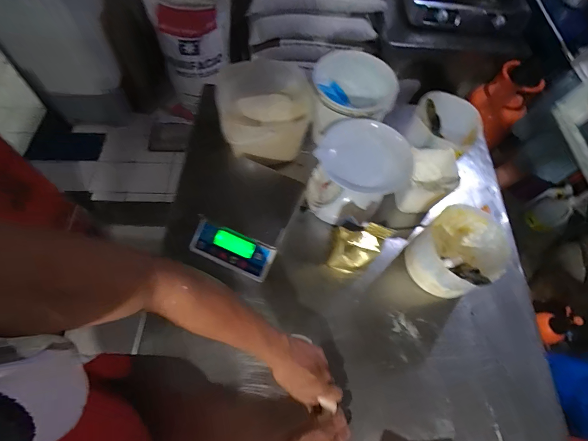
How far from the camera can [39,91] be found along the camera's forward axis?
1753 millimetres

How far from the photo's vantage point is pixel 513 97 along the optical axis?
5.557 ft

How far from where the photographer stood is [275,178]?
73.8 centimetres

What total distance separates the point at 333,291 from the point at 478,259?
322mm

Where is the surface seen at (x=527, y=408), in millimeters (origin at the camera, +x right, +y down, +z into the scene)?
(456, 368, 619)

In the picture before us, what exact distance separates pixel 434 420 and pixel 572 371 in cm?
99.6

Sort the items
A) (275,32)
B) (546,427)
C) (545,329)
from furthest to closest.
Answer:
1. (275,32)
2. (545,329)
3. (546,427)

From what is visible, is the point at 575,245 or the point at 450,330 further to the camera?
the point at 575,245

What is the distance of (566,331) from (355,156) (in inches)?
54.71

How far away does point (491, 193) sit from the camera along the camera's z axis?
85.7cm

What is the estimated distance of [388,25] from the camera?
5.674ft

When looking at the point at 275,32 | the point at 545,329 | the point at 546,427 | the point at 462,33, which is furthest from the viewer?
the point at 275,32

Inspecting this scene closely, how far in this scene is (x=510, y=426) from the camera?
609 mm

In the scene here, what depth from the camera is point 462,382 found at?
0.643 m

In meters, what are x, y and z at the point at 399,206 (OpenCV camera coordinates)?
(0.269, -0.036, 0.808)

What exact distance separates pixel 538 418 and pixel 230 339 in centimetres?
61.7

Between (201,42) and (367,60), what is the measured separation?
4.229 ft

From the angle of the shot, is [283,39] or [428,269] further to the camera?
[283,39]

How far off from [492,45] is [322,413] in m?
2.044

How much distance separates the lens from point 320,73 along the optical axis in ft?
2.591

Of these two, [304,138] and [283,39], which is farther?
[283,39]

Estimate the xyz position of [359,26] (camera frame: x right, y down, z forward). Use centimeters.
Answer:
(35.1, -104.7, 170.7)

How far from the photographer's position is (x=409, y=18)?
1.667m
